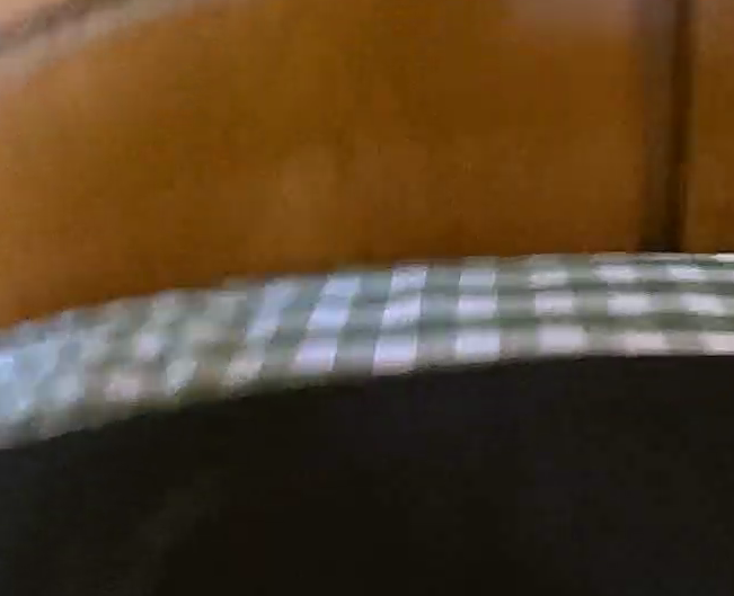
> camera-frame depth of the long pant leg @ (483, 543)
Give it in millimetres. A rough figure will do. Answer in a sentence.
The camera is 140mm from the long pant leg @ (483, 543).
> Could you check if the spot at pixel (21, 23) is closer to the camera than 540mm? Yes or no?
Yes
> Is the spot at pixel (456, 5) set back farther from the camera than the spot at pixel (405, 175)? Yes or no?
No
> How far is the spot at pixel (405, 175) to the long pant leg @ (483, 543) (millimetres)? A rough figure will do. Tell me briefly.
Close to 185mm.
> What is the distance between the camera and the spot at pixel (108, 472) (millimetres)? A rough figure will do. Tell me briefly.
Roughly 185mm.
